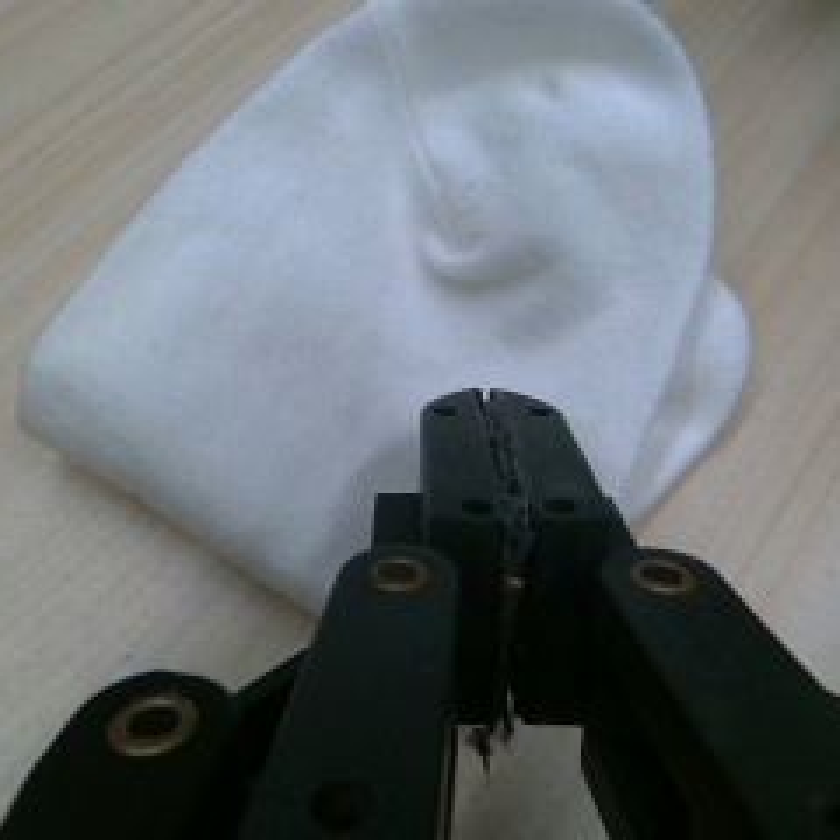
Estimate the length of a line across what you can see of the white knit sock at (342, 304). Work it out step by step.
Real size ≈ 8.9 cm
Edges: (22, 395), (713, 200)
Apparent size = √((713 − 22)² + (395 − 200)²) = 718 px
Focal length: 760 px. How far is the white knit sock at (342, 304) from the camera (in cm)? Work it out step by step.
Distance from the camera = focal length × real size / apparent size = 760 × 8.9 / 718 = 9.4 cm
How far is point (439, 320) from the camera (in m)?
0.101
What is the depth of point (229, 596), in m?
0.110
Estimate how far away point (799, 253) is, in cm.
14.3
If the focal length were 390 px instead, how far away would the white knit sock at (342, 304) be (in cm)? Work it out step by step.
Distance from the camera = focal length × real size / apparent size = 390 × 8.9 / 718 = 4.8 cm
